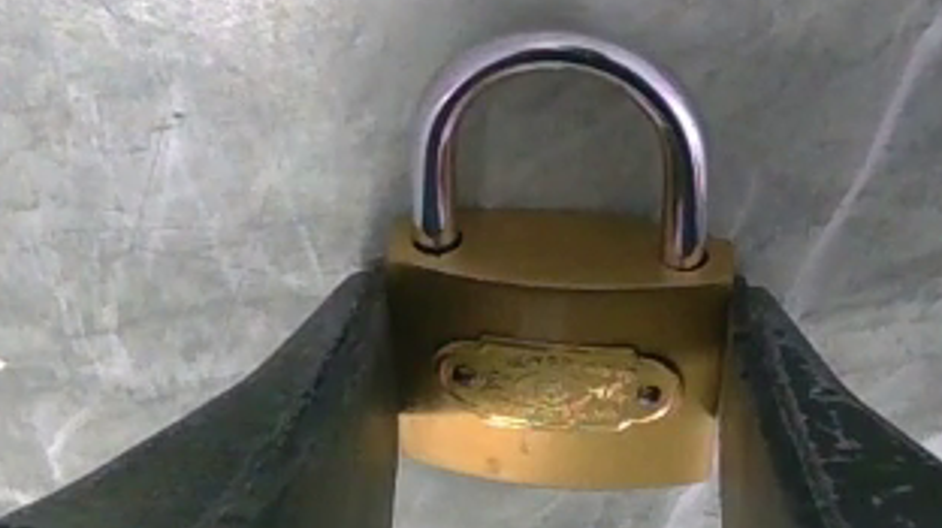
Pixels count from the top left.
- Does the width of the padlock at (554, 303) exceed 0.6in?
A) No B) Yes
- B
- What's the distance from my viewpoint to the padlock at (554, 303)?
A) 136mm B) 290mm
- A
